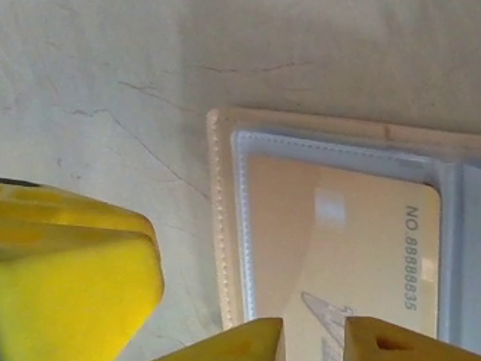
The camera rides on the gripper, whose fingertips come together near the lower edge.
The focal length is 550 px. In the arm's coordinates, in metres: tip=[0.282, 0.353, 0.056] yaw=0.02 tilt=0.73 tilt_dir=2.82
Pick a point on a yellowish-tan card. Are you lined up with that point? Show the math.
Yellowish-tan card: pixel (339, 251)
Going straight down, the gripper lands at: (418, 271)
Offset right in the picture: about -0.022 m
Offset up in the picture: about -0.003 m
Picture right, in the arm's axes = (cos(yaw), sin(yaw)) = (cos(0.02), sin(0.02)) = (1.000, 0.020)
Picture up, in the arm's axes = (-sin(yaw), cos(yaw)) = (-0.020, 1.000)
Move = offset right * picture right + offset up * picture up = -0.022 * (1.000, 0.020) + (-0.003) * (-0.020, 1.000) = (-0.022, -0.003) m
Target = tip + move = (0.282, 0.353) + (-0.022, -0.003) = (0.260, 0.350) m
Length of the move = sqrt((-0.022)^2 + (-0.003)^2) = 0.022 m
Lined up (within 0.02 m)? 0.022 >= 0.02, so no
